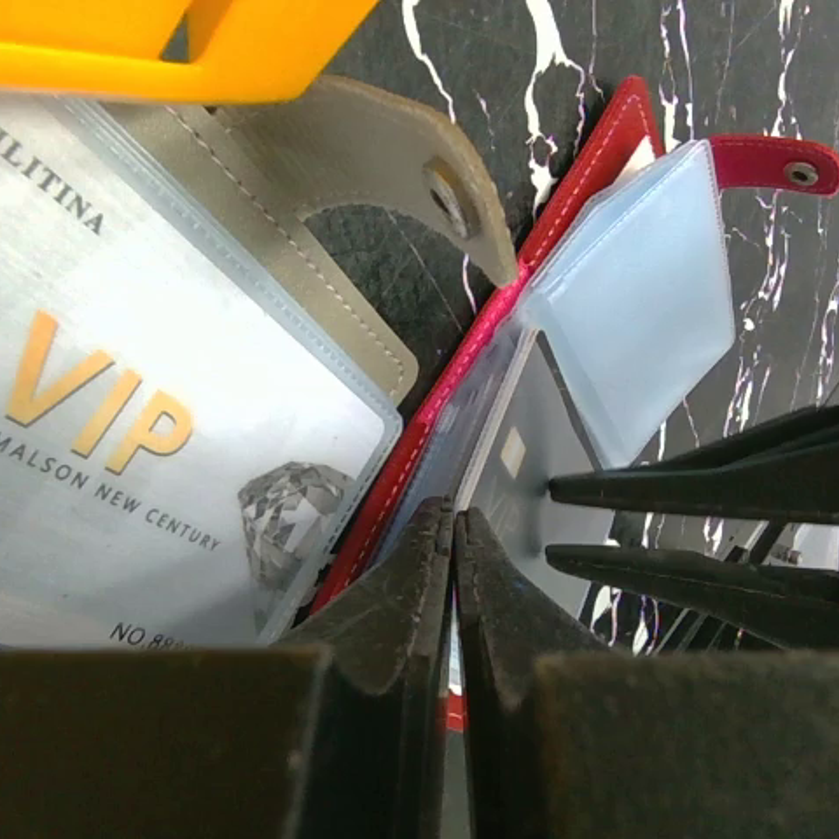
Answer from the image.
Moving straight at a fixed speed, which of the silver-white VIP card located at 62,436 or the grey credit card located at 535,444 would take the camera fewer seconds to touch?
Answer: the silver-white VIP card
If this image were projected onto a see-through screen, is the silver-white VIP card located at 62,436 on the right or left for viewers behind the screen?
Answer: right
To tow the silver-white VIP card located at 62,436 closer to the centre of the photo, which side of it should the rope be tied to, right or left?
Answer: right
